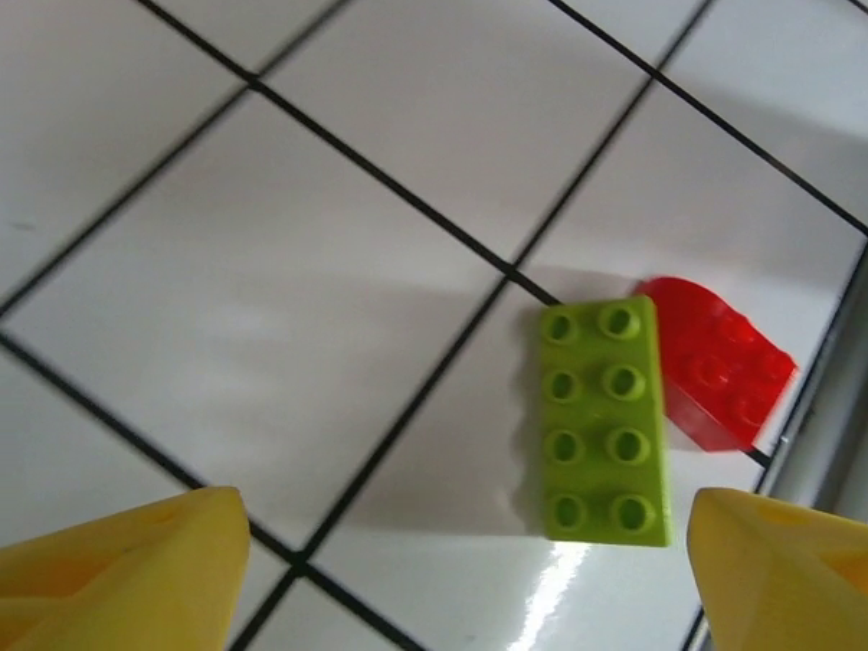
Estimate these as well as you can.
* **the rounded red plastic brick seen at (720,366) separation from fingertips:** 0.096 meters.
* **the lime green studded plastic brick seen at (605,421) horizontal side vs hand:** Right.
* **forward reach from the gripper tips to the lime green studded plastic brick seen at (605,421):** 0.051 meters.
